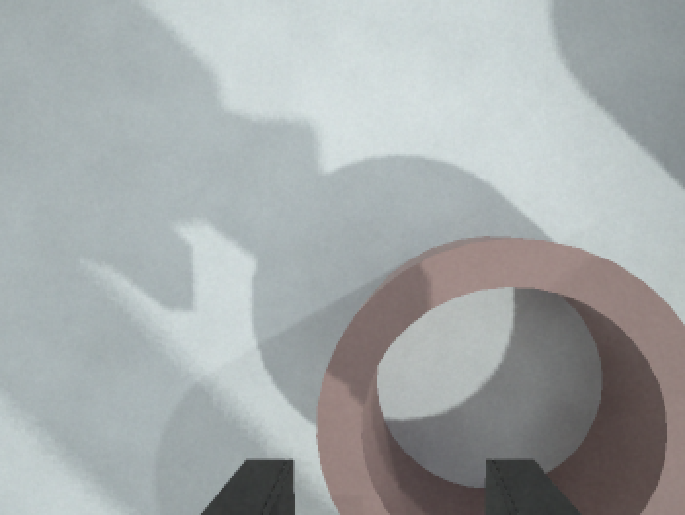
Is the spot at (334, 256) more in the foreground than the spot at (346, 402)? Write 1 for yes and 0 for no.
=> 0
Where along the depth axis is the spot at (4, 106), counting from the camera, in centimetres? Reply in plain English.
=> Its depth is about 19.8 centimeters.
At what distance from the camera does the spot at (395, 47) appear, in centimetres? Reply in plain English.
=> I'd say 17.7 centimeters.
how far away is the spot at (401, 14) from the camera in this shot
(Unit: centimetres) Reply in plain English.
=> About 17.6 centimeters.
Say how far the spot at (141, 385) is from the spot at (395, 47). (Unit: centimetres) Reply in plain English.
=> I'd say 14.7 centimeters.
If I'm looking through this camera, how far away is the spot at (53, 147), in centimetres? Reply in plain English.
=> It's 19.7 centimeters away.
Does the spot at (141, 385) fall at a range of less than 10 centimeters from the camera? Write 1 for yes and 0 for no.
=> 0
